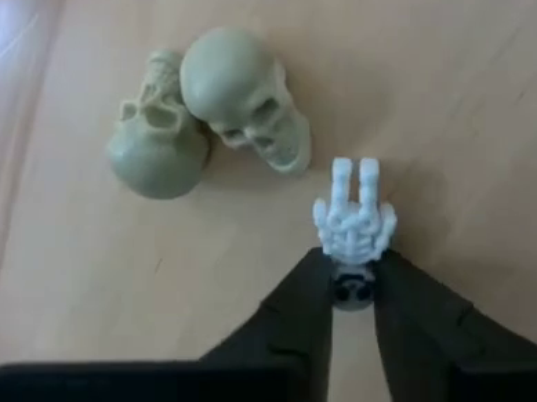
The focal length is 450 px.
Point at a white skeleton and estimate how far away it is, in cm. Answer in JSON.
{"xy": [354, 223], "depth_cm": 9.6}
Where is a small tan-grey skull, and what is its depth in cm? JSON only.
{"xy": [236, 96], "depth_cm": 8.9}
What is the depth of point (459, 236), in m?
0.103
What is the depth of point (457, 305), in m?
0.075
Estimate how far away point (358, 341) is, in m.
0.119
